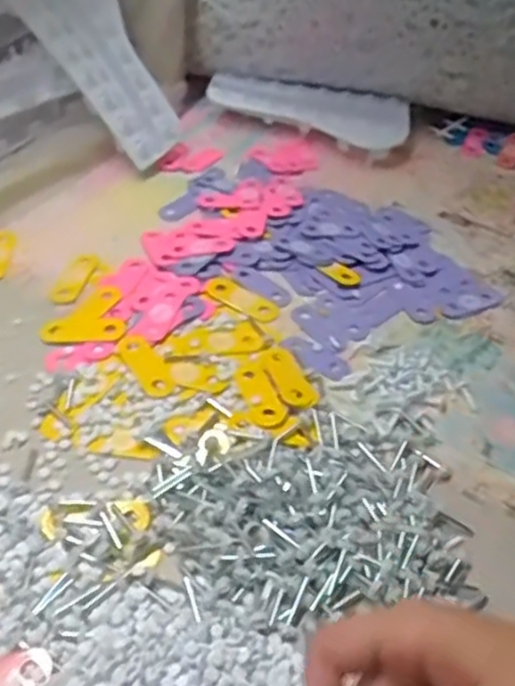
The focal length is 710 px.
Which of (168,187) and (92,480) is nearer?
(92,480)

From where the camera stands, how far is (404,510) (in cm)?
45.0

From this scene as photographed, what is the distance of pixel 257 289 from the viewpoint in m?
0.601

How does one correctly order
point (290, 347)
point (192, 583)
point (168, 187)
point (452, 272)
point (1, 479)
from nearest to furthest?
point (192, 583) < point (1, 479) < point (290, 347) < point (452, 272) < point (168, 187)

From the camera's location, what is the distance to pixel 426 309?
23.81 inches

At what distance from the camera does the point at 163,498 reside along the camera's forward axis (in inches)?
17.62

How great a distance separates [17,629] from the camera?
0.390m

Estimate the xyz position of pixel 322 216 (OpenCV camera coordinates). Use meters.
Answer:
(0.062, -0.120, 0.671)

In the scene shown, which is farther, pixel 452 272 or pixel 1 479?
pixel 452 272

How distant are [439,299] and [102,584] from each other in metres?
0.363

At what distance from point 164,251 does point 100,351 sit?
131 mm

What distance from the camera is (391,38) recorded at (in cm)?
70.9

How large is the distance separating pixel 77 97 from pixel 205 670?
0.562m

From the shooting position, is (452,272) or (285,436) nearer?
(285,436)

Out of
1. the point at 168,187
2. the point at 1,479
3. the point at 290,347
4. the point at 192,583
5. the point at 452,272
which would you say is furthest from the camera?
the point at 168,187

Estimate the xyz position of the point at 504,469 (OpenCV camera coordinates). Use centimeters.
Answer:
(17.1, 8.7, 49.0)

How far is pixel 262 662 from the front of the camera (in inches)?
15.03

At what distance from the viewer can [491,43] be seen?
708mm

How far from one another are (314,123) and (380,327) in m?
0.301

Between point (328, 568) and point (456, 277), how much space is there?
31.9 cm

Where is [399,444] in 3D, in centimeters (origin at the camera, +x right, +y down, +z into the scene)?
(9.9, 7.0, 49.5)

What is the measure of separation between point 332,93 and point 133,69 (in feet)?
0.755

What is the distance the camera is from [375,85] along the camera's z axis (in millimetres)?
791
